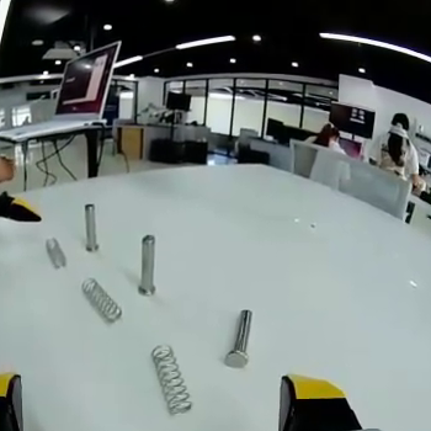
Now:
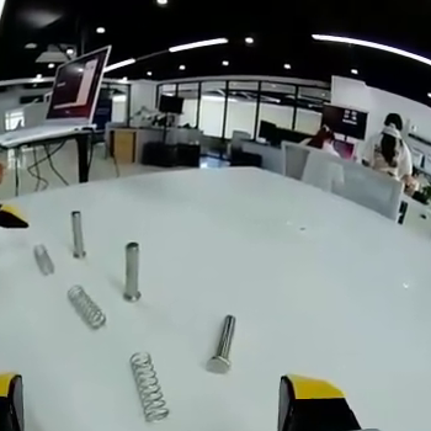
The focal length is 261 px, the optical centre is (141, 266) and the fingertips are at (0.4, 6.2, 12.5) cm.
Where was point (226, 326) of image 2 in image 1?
[243, 321]
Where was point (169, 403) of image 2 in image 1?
[192, 396]
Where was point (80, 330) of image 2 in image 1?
[95, 323]
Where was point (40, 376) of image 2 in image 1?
[53, 370]
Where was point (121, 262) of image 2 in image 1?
[136, 256]
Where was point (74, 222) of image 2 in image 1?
[87, 215]
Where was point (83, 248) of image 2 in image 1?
[95, 241]
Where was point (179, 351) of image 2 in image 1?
[197, 345]
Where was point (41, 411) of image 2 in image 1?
[42, 410]
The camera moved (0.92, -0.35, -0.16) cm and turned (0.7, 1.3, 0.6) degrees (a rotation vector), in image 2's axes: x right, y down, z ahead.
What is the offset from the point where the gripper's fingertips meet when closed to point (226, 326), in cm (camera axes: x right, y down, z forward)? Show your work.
In image 1: (243, 321)
Lens distortion: too large to triangulate
Depth by eye ≈ 21.4 cm
Right of the camera ≈ 7.3 cm
Down from the camera ≈ 5.2 cm
Offset = (right, down, depth) − fingertips = (7.3, 5.2, 21.4) − (0.4, 6.2, 12.5) = (6.9, -1.0, 8.9) cm
Would closing now pinch that exact spot? no
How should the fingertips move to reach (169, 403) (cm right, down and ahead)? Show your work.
In image 1: (192, 396)
Lens distortion: too large to triangulate
Depth by eye ≈ 15.9 cm
Right of the camera ≈ 1.9 cm
Down from the camera ≈ 9.3 cm
Offset = (right, down, depth) − fingertips = (1.9, 9.3, 15.9) − (0.4, 6.2, 12.5) = (1.5, 3.1, 3.4) cm
Would closing now pinch that exact spot? no
